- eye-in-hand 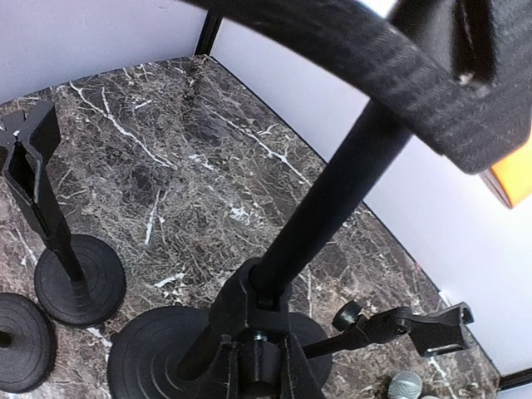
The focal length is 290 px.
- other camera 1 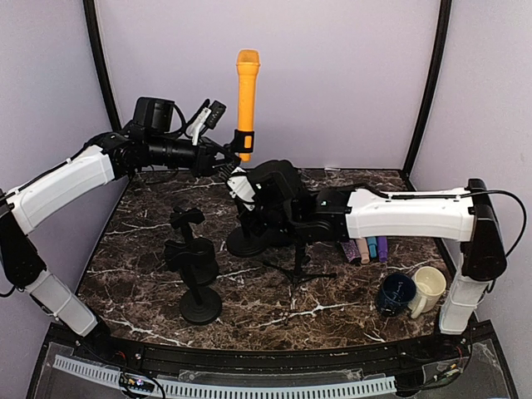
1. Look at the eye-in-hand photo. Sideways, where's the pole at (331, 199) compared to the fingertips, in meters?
right: 0.016 m
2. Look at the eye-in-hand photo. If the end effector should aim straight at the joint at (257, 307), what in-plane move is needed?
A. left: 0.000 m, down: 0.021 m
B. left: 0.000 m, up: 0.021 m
B
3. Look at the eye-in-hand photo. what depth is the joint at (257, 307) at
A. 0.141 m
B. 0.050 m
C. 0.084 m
C
